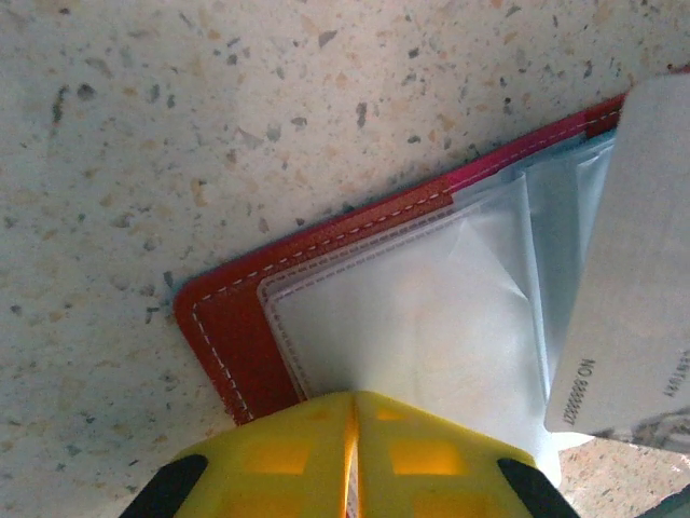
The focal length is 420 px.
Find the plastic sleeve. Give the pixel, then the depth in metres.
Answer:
[410,324], 0.093 metres

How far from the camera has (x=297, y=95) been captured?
0.238 ft

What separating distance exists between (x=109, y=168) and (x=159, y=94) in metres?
0.01

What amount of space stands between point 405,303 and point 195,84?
5.8cm

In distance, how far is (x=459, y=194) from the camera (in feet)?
0.29

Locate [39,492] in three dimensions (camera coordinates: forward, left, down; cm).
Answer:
(7.7, 5.7, 4.4)

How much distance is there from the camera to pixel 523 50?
88mm

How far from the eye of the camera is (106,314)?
7.2cm

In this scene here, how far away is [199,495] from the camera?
55mm

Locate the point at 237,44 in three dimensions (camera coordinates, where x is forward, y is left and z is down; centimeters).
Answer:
(6.6, 1.7, -3.4)

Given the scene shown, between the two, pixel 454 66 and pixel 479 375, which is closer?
pixel 454 66

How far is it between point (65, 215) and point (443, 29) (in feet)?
0.24

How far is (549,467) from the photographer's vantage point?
0.14m

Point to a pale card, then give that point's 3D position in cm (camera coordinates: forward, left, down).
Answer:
(631,281), at (7.4, -5.1, 0.4)

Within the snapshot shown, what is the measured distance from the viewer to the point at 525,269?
10.0cm

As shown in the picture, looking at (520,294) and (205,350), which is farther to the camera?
(520,294)

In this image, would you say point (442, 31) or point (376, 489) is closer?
point (376, 489)

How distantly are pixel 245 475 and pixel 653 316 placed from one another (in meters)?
0.08

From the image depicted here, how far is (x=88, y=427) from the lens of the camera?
7.7 cm
